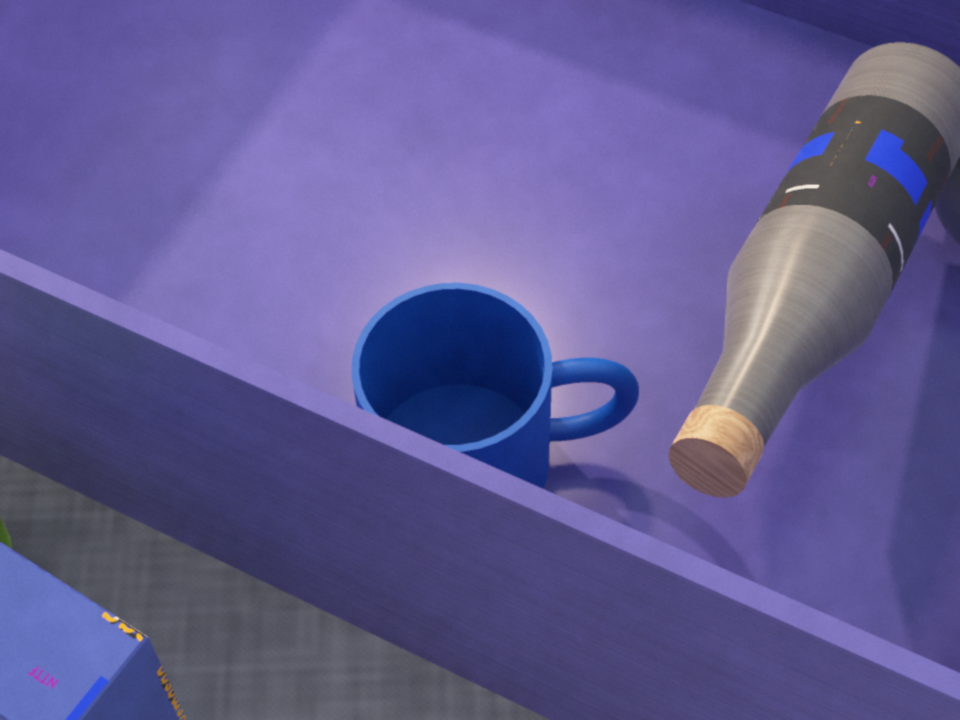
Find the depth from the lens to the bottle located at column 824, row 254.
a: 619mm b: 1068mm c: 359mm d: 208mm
a: 619mm
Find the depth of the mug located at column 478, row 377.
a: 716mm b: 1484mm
a: 716mm
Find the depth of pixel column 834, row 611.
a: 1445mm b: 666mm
b: 666mm
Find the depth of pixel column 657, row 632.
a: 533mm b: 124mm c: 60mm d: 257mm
a: 533mm
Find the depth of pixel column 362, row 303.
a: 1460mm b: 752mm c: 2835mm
b: 752mm
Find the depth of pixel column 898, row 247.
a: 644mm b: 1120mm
a: 644mm
